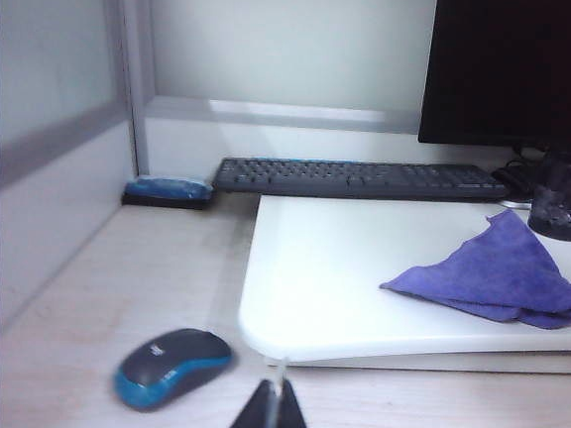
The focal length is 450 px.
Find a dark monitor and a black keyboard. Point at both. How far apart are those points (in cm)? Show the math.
Dark monitor: at (529, 64), depth ≈ 64.4 cm
Black keyboard: at (311, 178), depth ≈ 66.5 cm
Difference across the image ≈ 35.0 cm
Depth difference = 66.5 − 64.4 = 2.1 cm
Distance = √(difference across the image² + depth difference²) = √(35.0² + 2.1²) = 35.1 cm
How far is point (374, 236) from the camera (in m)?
0.545
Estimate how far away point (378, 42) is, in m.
0.732
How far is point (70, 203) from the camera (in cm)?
54.2
